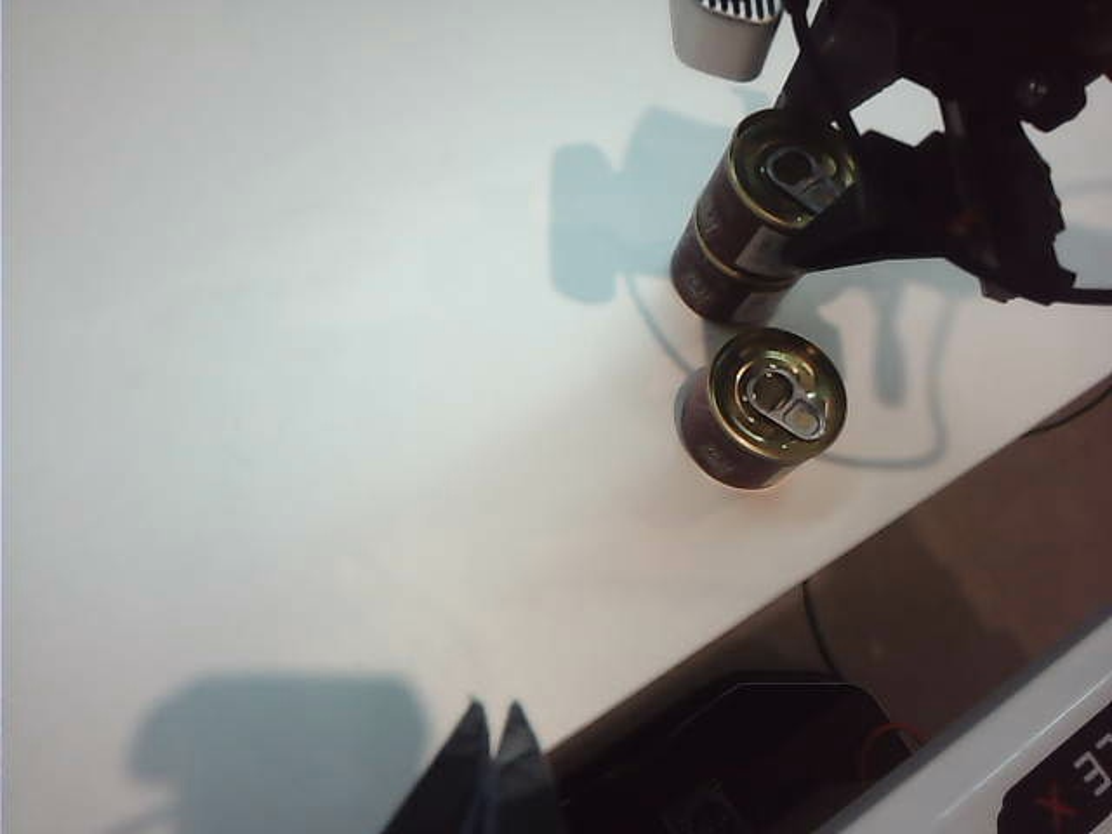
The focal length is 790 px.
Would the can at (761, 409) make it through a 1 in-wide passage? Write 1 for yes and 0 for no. 0
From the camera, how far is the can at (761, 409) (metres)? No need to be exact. Roughly 0.29 m.
